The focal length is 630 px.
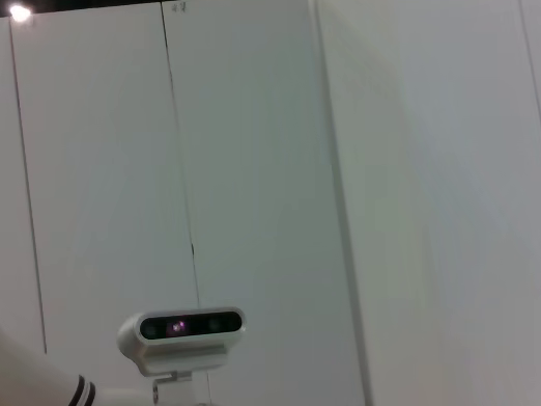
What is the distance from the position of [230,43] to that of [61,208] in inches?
19.92

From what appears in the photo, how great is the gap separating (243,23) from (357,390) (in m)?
0.860

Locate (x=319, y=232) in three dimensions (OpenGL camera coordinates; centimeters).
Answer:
(11.2, -6.6, -141.8)

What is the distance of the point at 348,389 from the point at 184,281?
1.465 feet

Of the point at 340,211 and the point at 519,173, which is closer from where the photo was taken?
the point at 519,173

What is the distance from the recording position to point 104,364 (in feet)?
4.452

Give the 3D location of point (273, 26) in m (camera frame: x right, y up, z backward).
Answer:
(0.006, 0.390, -1.402)

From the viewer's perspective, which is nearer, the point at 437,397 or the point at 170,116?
the point at 437,397

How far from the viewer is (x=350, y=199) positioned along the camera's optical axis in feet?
4.509

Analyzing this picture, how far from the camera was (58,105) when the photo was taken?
4.304 feet

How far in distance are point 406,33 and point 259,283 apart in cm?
63.8

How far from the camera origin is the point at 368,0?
1.148 meters

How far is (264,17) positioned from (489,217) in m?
0.755

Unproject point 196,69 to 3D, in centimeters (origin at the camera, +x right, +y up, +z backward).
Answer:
(-16.0, 28.9, -136.7)

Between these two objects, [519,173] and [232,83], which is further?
[232,83]

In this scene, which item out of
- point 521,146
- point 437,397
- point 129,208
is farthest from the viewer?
point 129,208

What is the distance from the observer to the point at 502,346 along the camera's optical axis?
2.859 feet

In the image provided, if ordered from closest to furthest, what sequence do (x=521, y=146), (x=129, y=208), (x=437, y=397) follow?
1. (x=521, y=146)
2. (x=437, y=397)
3. (x=129, y=208)

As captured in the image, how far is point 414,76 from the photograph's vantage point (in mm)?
1016

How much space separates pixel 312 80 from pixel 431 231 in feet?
1.753

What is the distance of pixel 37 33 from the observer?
1.297 m

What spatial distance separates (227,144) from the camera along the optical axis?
1385 millimetres

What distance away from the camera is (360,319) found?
4.608 feet
